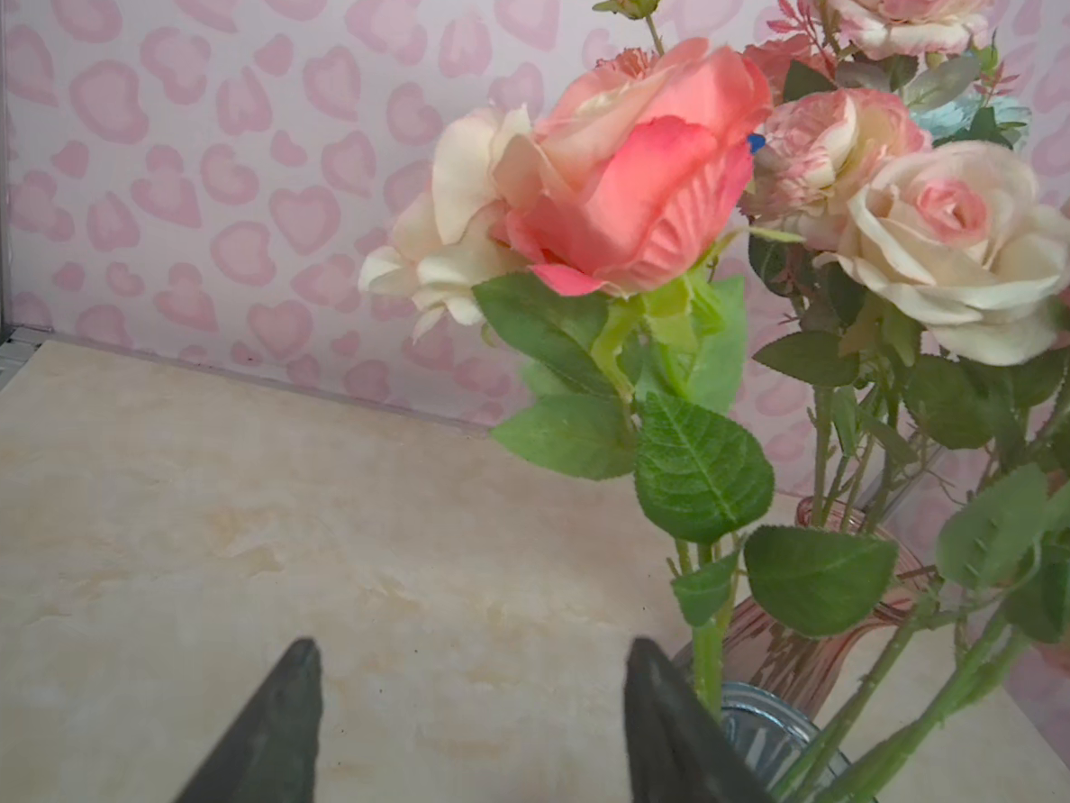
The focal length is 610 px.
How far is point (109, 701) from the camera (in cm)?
39.3
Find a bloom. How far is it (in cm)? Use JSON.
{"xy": [950, 242], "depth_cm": 22.1}
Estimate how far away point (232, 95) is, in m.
0.58
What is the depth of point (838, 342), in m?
0.31
